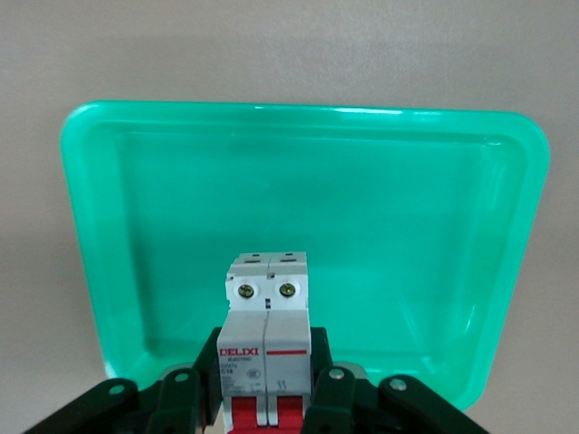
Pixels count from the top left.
What's the spatial distance between the point at [145, 320] and the point at [499, 401], in centimeters? Roughly is fine. Reply in plain English.
=> About 35 cm, straight-line.
What's the distance between the point at [128, 316] and the point at [377, 393], in centimeters? Roughly is fine. Reply in plain English.
=> Roughly 26 cm.
whether the point at [320, 144] is farther from the viewer than the point at [128, 316]
=> no
